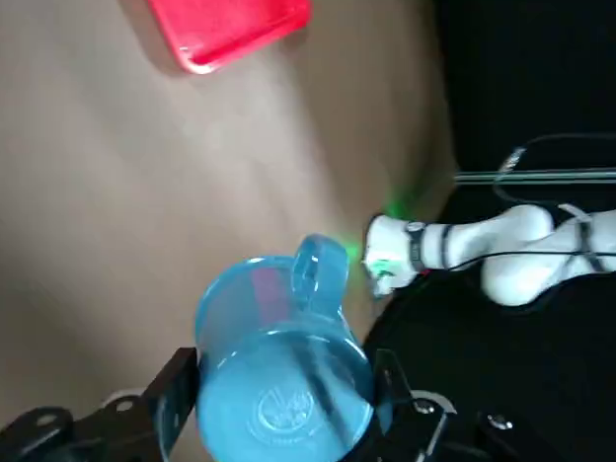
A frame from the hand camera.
Compare the depth of point (249, 375) and point (580, 228); which is closer to the camera?
point (249, 375)
Compare the depth of point (291, 42) and point (498, 59); which is closer to the camera?
point (291, 42)
Compare the depth of point (423, 320) and point (573, 423); which is closer to the camera?
point (573, 423)
Checking: how far is point (481, 93) from my camera right now (centimeters)? Digits only.
120.0
what's the real distance point (423, 320) to point (291, 42)
Answer in centimeters. Digits only.
68.5
how far apart point (498, 59) and point (580, 228)
Answer in centimeters. Digits only.
68.6
